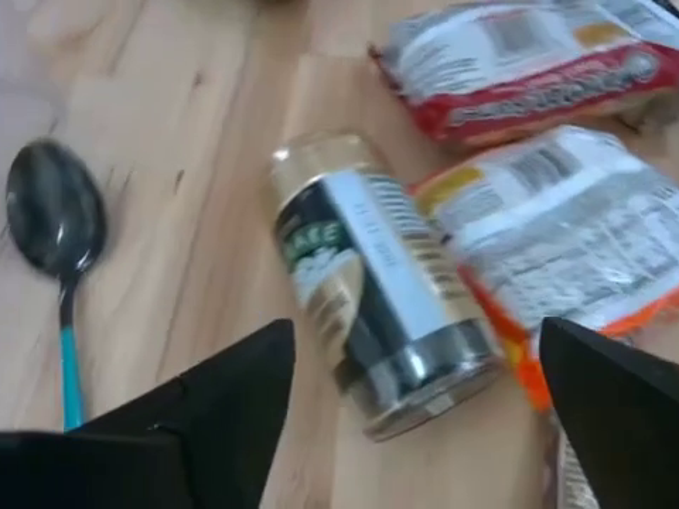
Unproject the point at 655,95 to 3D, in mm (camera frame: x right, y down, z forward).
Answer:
(156, -79, 211)

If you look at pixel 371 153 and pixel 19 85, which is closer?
pixel 371 153

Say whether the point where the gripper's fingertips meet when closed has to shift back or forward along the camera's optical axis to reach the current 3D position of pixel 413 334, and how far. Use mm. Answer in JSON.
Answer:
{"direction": "forward", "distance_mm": 31}

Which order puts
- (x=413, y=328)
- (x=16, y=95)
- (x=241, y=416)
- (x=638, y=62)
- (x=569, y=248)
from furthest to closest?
(x=16, y=95) > (x=638, y=62) > (x=569, y=248) > (x=413, y=328) > (x=241, y=416)

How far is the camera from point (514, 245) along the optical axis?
18.1 centimetres

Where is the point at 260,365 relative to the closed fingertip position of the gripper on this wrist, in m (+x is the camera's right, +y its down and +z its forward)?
(-0.035, 0.000, -0.025)

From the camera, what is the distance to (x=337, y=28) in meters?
0.310

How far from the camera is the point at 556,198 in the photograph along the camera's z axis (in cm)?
18.9

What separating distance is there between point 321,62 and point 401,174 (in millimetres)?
102

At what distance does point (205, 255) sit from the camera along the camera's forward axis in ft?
0.739

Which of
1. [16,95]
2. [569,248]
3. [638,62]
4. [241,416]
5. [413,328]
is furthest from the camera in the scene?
[16,95]

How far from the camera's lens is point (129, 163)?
0.842ft

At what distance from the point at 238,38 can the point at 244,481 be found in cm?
29.6

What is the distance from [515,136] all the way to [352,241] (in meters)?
0.104

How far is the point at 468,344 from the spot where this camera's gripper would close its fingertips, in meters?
0.038

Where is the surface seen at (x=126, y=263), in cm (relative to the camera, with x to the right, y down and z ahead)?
(-9.9, 0.4, 22.5)

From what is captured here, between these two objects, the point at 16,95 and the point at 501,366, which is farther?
the point at 16,95

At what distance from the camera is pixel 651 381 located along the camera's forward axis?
68mm

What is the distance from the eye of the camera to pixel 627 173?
0.195 metres

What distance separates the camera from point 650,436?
0.216 feet

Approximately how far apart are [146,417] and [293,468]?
127 mm

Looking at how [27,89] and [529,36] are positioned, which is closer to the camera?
[529,36]

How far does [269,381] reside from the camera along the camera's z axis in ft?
0.286

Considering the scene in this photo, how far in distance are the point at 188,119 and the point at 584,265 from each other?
22.3 cm

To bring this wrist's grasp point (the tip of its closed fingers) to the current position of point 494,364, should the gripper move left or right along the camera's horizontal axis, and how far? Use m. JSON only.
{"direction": "right", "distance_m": 0.029}

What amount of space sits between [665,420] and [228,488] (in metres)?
0.067

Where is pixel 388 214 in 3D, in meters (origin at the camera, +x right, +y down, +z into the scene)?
(0.018, -0.014, 0.163)
